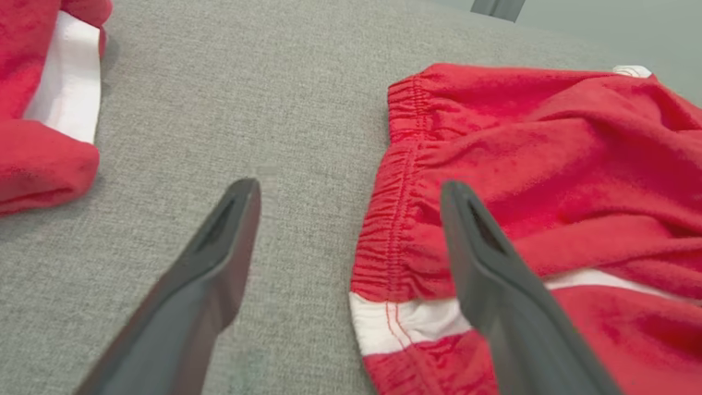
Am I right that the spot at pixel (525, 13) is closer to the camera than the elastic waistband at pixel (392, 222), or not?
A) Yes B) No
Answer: B
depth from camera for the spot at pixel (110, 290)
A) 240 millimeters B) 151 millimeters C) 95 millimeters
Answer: B
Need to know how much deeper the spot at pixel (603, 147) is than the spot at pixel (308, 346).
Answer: 24 millimeters
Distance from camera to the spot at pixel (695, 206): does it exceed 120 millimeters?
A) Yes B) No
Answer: A
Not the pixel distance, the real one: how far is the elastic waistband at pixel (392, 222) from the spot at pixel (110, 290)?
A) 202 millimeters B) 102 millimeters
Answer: B
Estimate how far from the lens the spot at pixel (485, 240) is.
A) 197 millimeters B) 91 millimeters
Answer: B
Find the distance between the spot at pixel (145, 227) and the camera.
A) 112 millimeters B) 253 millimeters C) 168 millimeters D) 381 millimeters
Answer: C
